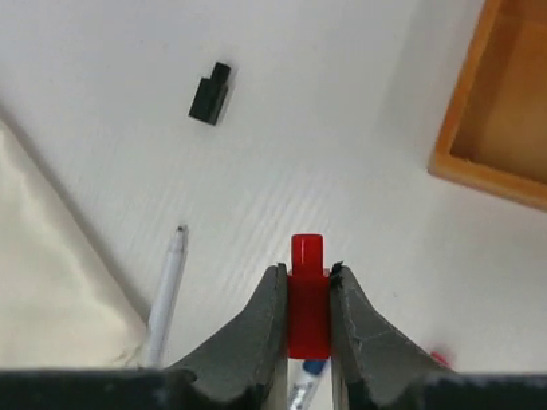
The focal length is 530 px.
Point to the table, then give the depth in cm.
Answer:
(331, 64), 27.7 cm

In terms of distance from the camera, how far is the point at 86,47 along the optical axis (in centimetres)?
31.9

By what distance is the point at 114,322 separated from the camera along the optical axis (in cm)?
28.7

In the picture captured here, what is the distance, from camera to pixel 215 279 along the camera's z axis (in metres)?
0.289

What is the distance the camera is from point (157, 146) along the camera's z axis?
11.92 inches

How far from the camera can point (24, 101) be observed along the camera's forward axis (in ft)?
1.079

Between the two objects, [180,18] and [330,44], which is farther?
[180,18]

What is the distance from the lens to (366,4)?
0.897 ft

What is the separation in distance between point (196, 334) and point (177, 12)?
18.1 cm

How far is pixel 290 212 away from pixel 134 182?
0.093 m

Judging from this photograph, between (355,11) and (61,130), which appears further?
(61,130)

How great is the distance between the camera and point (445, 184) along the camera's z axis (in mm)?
257

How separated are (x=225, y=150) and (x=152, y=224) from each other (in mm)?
60

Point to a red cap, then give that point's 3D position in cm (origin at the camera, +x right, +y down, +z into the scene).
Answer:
(309, 255), at (1.0, 1.4, 14.2)

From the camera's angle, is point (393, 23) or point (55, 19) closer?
point (393, 23)

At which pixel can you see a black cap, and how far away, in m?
(209, 94), 0.283 m

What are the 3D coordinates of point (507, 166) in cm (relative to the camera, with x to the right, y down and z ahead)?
(11.4, -1.9, 24.7)

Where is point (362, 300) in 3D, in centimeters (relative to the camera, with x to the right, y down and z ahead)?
(1.9, 2.1, 11.1)

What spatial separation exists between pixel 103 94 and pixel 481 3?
21.5 cm

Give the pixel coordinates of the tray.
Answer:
[479, 119]

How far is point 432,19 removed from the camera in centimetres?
26.3
